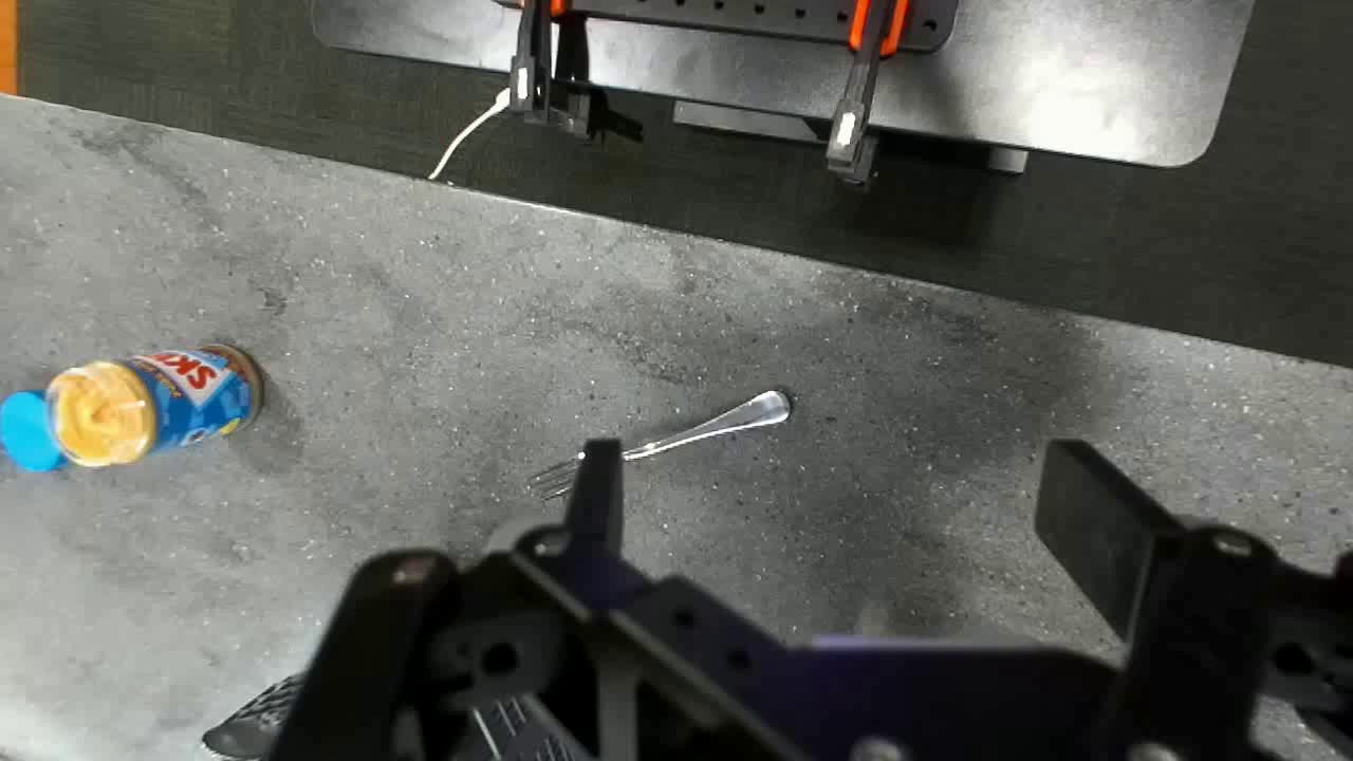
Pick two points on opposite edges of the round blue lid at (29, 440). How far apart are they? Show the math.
Physical size ≈ 7.0 cm
Endpoints: (14, 393), (39, 471)
Apparent size = √((39 − 14)² + (471 − 393)²) = 82 px
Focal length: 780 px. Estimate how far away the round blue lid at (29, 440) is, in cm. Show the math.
Depth = focal length × physical size ÷ apparent size = 780 × 7.0 ÷ 82 = 66.6 cm
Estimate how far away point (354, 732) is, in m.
0.080
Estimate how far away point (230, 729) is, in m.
0.529
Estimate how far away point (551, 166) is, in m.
1.468
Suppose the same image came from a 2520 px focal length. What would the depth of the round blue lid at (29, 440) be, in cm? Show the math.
Depth = focal length × physical size ÷ apparent size = 2520 × 7.0 ÷ 82 = 215.1 cm
